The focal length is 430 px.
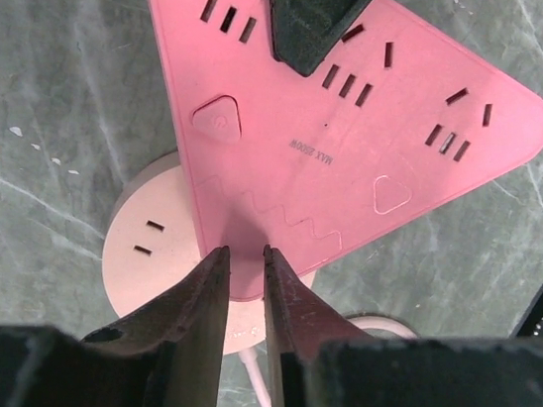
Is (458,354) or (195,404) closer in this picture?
(458,354)

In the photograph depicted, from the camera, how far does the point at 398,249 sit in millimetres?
252

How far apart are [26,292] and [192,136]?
14.3 cm

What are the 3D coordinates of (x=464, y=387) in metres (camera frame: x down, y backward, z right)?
(0.014, -0.032, 0.015)

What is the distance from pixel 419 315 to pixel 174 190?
180 mm

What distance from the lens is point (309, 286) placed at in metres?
0.231

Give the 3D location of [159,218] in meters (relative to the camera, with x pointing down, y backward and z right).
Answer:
(0.006, -0.181, -0.048)

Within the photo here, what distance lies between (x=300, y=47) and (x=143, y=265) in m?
0.116

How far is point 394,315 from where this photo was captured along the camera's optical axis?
26.8 cm

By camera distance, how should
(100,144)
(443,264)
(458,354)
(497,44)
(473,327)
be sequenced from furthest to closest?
(473,327) → (443,264) → (497,44) → (100,144) → (458,354)

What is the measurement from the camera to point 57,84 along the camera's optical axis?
187 mm

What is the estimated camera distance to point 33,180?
0.648 feet

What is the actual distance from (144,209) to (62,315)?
91mm

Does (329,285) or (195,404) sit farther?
(329,285)

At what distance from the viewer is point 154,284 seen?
19.2 centimetres

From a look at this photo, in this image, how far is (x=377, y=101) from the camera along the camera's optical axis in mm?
142

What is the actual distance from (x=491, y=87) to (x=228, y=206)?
9.8 cm

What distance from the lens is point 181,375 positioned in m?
0.064

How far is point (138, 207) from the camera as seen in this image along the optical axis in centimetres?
17.8

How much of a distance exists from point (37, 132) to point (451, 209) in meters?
0.223

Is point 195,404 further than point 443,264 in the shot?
No

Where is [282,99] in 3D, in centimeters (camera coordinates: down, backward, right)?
(-3.3, -13.7, 0.4)

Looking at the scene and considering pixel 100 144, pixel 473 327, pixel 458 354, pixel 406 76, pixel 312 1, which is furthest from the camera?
pixel 473 327
